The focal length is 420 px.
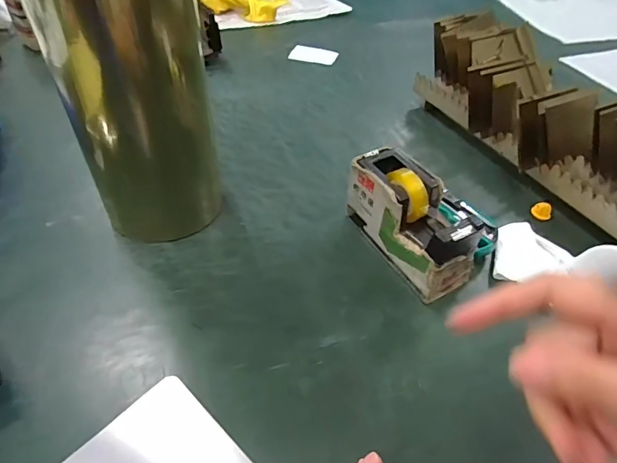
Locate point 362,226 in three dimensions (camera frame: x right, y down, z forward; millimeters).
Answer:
(57, -5, 449)

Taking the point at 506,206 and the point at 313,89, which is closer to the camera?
the point at 506,206

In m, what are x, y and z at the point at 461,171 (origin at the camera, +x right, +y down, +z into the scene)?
(0.197, -0.078, 0.547)

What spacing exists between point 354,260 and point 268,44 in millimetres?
499

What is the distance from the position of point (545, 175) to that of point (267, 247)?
0.326 metres

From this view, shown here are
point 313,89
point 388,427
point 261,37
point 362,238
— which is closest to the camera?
point 388,427

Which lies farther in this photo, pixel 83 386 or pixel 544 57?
pixel 544 57

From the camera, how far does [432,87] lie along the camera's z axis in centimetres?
60.2

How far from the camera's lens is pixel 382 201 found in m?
0.399

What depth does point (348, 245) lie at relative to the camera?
1.442 ft

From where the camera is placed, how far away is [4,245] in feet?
1.389

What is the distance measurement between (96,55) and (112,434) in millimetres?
2153

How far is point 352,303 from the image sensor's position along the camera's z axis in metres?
0.396

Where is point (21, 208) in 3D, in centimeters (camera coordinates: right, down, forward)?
(-31.2, -2.5, 46.2)

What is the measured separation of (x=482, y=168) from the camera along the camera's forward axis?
0.544 meters

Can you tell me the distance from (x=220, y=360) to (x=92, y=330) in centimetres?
11.1

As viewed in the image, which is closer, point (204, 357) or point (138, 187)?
point (204, 357)

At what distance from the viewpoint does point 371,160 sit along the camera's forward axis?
41.4 centimetres

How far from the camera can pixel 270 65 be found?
0.711 meters

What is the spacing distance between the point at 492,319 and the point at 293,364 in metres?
0.192

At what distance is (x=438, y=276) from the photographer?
0.371 metres

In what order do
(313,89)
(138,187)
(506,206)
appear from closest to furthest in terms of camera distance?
1. (138,187)
2. (506,206)
3. (313,89)

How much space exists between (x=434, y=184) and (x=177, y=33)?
10.02 inches
